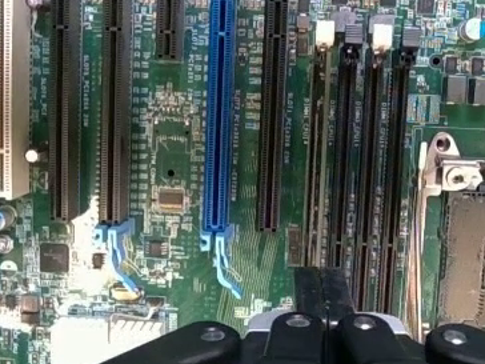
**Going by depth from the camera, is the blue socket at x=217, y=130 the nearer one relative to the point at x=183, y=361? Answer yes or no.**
no

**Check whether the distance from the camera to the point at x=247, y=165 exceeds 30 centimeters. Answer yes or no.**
no

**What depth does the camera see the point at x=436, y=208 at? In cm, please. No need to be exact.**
about 21 centimeters

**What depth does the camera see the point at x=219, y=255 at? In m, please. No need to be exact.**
about 0.20 meters

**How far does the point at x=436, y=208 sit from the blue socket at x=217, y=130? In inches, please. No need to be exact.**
about 4 inches

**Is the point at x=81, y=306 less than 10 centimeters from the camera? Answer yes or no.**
no

